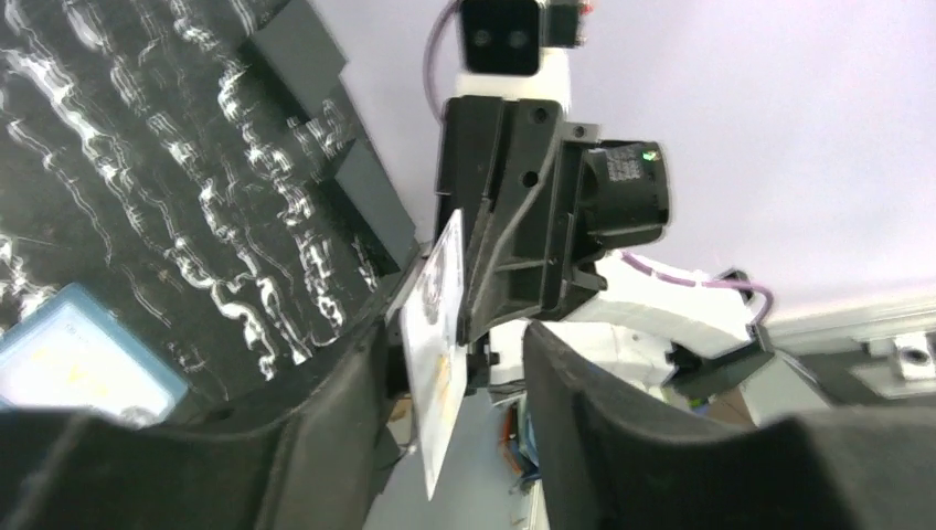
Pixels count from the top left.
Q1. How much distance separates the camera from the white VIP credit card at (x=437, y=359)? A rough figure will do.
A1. 15 centimeters

